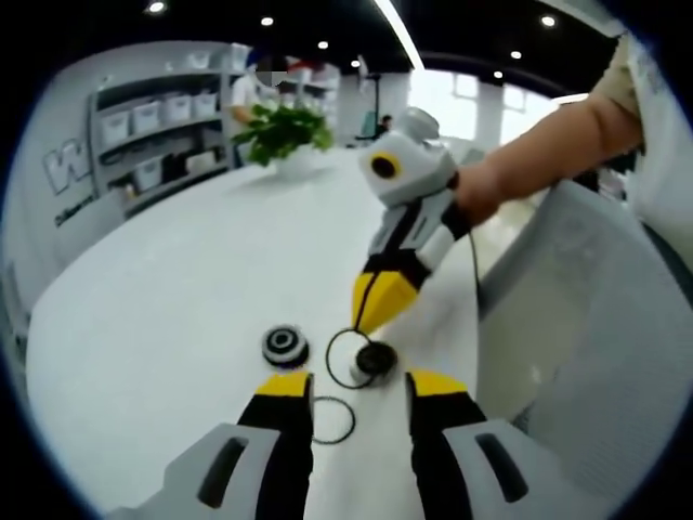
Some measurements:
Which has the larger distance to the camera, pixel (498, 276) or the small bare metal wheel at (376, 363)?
The farther one is pixel (498, 276).
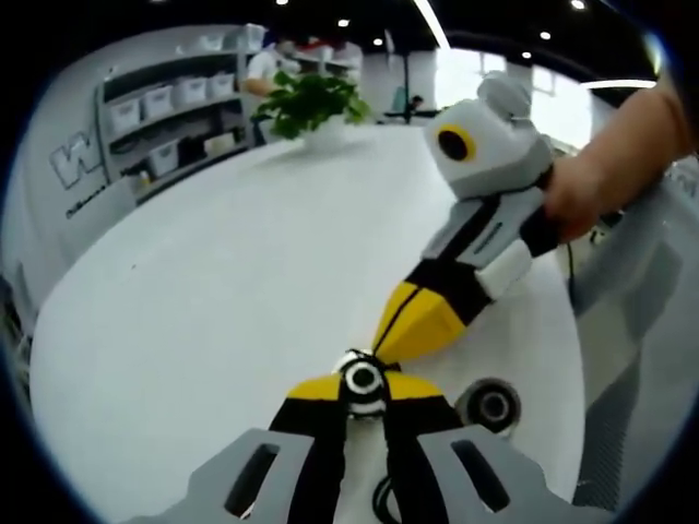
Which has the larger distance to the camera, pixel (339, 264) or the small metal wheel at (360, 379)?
The farther one is pixel (339, 264).
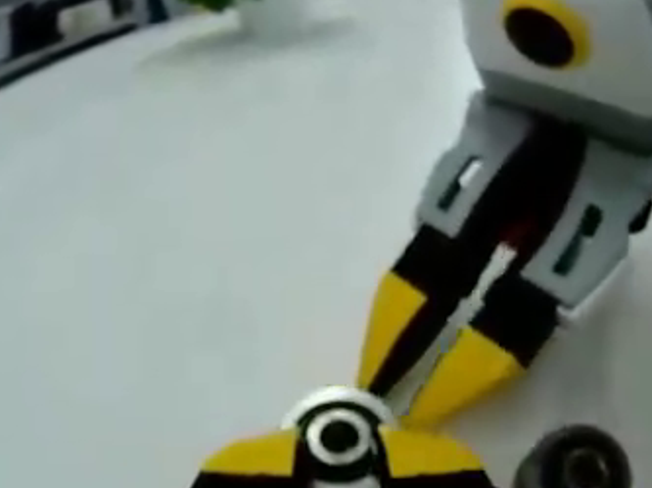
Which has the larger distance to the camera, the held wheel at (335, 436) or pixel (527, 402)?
The farther one is pixel (527, 402).
